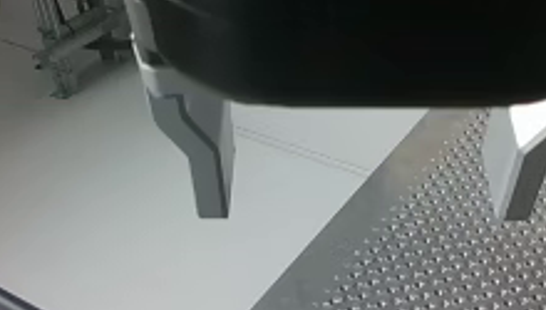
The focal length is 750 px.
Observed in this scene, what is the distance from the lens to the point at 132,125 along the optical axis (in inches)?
87.99

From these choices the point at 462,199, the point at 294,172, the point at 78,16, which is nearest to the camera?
the point at 462,199

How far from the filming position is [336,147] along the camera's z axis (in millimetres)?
1964

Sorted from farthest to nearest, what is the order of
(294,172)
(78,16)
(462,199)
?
1. (78,16)
2. (294,172)
3. (462,199)

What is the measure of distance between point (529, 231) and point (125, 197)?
1367 millimetres

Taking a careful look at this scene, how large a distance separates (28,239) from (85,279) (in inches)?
8.83

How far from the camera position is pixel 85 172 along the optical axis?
2.066m

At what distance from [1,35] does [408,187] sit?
228.8 cm

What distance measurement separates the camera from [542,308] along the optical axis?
679 mm

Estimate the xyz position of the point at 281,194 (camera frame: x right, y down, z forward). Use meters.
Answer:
(0.022, 0.101, 1.918)

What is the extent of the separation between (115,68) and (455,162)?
1.833 m

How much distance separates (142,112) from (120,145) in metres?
0.166

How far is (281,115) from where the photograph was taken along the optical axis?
2.008 meters

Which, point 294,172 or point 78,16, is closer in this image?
point 294,172

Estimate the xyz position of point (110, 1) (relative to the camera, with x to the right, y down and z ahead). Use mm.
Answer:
(-505, -479, 2383)

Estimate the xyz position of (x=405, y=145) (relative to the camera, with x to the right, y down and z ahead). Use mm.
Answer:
(159, -12, 895)

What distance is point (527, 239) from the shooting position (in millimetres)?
752

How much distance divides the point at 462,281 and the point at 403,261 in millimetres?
61

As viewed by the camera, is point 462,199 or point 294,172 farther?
point 294,172

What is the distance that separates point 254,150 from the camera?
2.087 m

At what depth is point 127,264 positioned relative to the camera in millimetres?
1768

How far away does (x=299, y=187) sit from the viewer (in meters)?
1.937
